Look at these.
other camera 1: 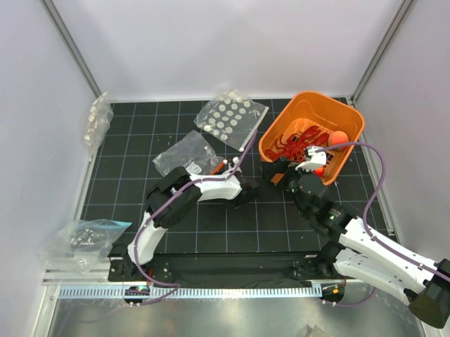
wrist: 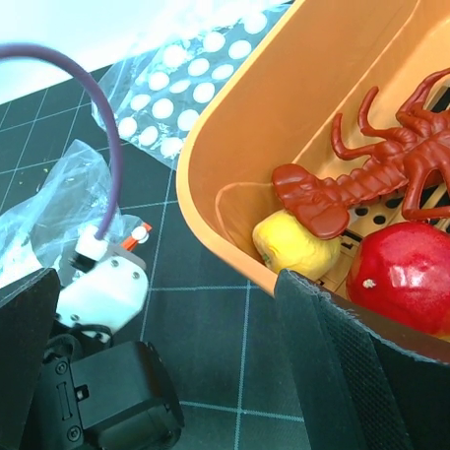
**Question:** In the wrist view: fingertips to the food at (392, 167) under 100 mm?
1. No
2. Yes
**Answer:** 1

